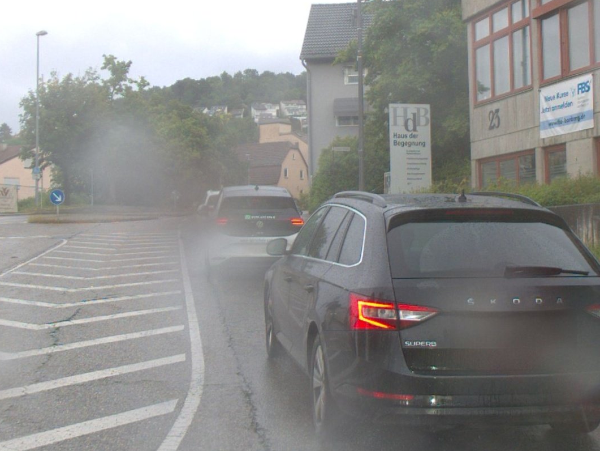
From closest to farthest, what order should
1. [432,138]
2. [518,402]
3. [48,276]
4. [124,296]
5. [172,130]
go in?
[518,402], [124,296], [48,276], [432,138], [172,130]

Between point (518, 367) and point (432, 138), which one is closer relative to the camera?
point (518, 367)

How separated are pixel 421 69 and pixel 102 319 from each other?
20479 millimetres

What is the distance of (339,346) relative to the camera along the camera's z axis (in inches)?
182

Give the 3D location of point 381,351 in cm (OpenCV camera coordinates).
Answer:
(41, 60, 462)

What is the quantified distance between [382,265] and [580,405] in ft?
3.93

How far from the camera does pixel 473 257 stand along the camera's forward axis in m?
4.57

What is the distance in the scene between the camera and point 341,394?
530 cm

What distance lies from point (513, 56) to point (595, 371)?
827 inches

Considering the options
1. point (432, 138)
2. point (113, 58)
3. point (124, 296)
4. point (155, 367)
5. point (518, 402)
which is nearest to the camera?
point (518, 402)

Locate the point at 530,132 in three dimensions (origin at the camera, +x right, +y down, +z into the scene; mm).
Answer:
(5989, -2312, 23620)

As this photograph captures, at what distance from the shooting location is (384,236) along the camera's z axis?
4634 mm

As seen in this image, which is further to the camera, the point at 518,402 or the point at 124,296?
the point at 124,296

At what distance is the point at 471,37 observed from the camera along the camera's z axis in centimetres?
2681

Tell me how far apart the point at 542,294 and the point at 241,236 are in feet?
34.9

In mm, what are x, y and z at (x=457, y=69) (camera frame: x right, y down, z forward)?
(5026, -4743, 28935)

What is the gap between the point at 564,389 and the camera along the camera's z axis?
176 inches

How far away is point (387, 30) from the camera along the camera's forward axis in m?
30.8

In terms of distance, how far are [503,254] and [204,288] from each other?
10.5 meters

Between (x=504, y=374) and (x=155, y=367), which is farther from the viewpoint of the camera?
(x=155, y=367)

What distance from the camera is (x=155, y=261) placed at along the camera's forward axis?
19.2 m

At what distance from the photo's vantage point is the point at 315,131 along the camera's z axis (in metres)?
45.7

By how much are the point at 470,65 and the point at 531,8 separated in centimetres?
380
